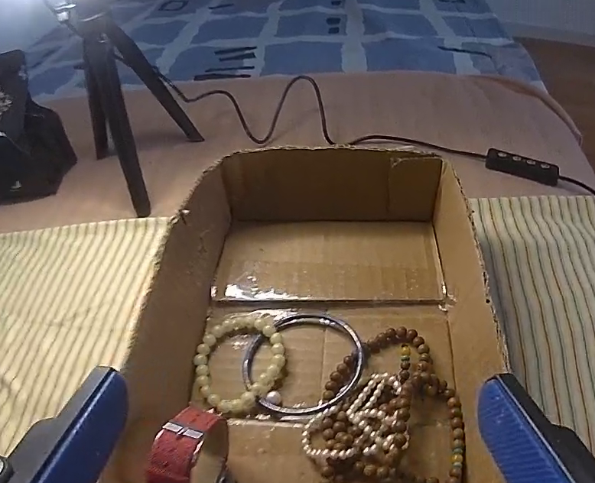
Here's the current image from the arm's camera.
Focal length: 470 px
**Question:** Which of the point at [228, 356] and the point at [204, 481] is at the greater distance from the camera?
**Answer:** point at [228, 356]

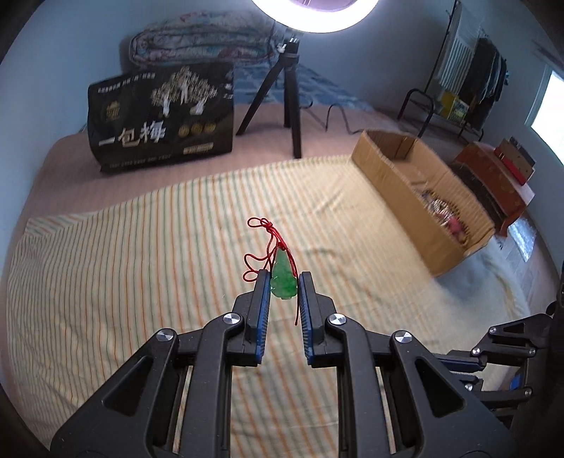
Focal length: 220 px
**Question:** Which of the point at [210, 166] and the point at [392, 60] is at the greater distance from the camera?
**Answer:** point at [392, 60]

